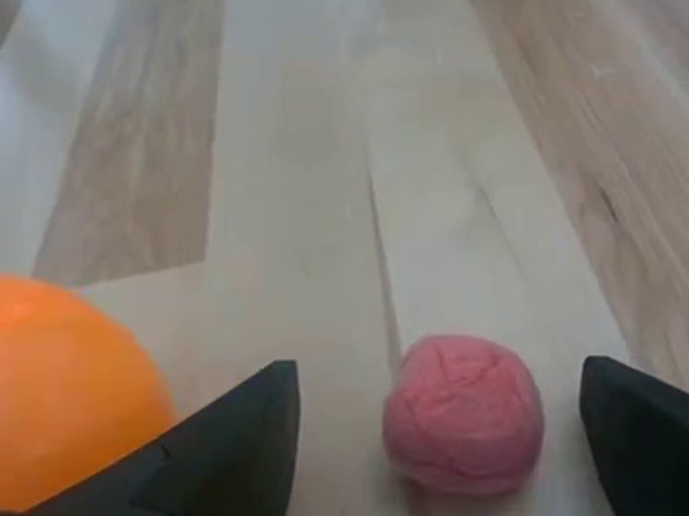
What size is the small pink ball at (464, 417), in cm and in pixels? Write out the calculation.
Real size: about 2.5 cm
Edge pixels: (464, 335), (464, 495)
Size in pixels = 495 - 335 = 160 px
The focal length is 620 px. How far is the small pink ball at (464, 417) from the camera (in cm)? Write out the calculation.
Distance from the camera = focal length * real size / size in pixels = 620 * 2.5 / 160 = 9.7 cm
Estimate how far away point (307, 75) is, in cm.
19.5
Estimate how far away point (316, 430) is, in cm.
11.7
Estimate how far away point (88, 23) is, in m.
0.240
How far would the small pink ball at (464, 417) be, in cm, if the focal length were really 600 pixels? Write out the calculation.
Distance from the camera = focal length * real size / size in pixels = 600 * 2.5 / 160 = 9.4 cm
